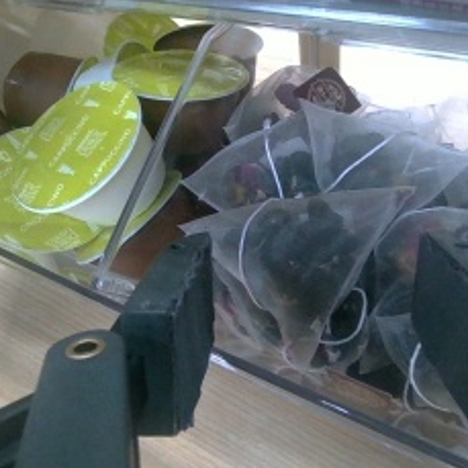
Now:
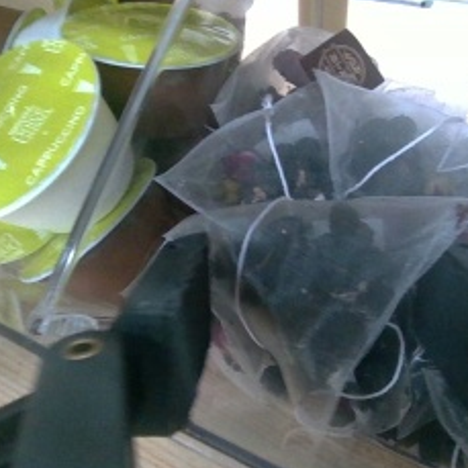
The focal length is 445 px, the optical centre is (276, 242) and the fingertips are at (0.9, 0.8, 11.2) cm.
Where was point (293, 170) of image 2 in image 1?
[287, 176]
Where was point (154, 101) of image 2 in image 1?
[180, 125]
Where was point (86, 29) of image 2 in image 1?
[131, 72]
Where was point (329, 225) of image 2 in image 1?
[308, 215]
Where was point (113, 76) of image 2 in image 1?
[151, 107]
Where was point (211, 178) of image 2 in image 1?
[224, 183]
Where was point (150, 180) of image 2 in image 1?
[177, 185]
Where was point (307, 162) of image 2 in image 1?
[299, 170]
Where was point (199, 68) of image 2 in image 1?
[214, 100]
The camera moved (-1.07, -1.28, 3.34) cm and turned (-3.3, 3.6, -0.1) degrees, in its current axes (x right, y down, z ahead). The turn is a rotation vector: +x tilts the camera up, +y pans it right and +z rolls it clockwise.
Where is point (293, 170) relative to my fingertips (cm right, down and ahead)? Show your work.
Same point in image 1: (287, 176)
Lens distortion: small
Corrected for the turn = (287, 176) rotated by (3.3, -3.6, 0.1) degrees = (259, 150)
Disparity in x = 259 - 293 = -34 px
Pixels from centre = 259 - 276 = -17 px
Depth = (focal length * move right - pixels from centre * move ahead) / disparity = (445 * (-1.07) - (-17) * 3.34) / (-34) = (-476.15 - (-56.78)) / (-34) = -419.37 / (-34) = 12.3 cm
Right of the camera = (x - centre x) * depth / focal length = (293 - 276) * 12.3 / 445 = 0.5 cm
Down from the camera = (y - centre y) * depth / focal length = (170 - 242) * 12.3 / 445 = -2.0 cm
From the fingertips = (right, down, depth) - fingertips = (0.5, -2.0, 12.3) - (0.9, 0.8, 11.2) = (-0.4, -2.8, 1.1) cm
Between the fingers? no
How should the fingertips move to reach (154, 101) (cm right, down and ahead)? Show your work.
Same point in image 1: (180, 125)
Lens distortion: small
Corrected for the turn = (180, 125) rotated by (3.3, -3.6, 0.1) degrees = (149, 95)
Disparity in y = 95 - 101 = -6 px, too small to triangulate
Depth: about 12.0 cm
Right of the camera = (x - centre x) * depth / focal length = (154 - 276) * 12.0 / 445 = -3.3 cm
Down from the camera = (y - centre y) * depth / focal length = (101 - 242) * 12.0 / 445 = -3.8 cm
From the fingertips = (right, down, depth) - fingertips = (-3.3, -3.8, 12.0) - (0.9, 0.8, 11.2) = (-4.2, -4.6, 0.8) cm
Between the fingers? no
